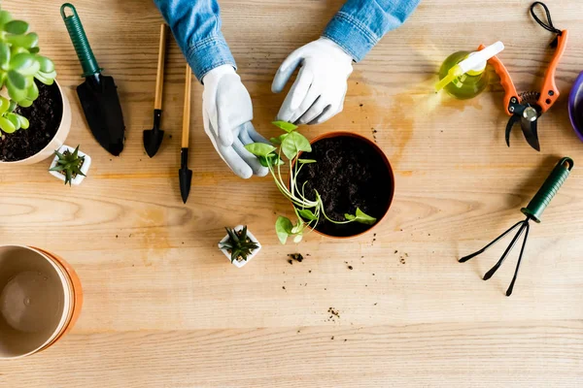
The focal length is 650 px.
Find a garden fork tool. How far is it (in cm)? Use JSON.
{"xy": [531, 215], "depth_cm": 99.1}
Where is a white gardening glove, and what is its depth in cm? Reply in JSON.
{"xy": [230, 120], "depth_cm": 99.2}
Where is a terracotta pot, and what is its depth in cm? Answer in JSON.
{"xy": [388, 177], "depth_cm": 97.5}
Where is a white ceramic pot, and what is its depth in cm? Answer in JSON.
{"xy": [249, 257], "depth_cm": 101.0}
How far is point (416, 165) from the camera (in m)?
1.033
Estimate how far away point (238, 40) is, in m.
1.045
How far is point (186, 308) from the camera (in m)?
1.017
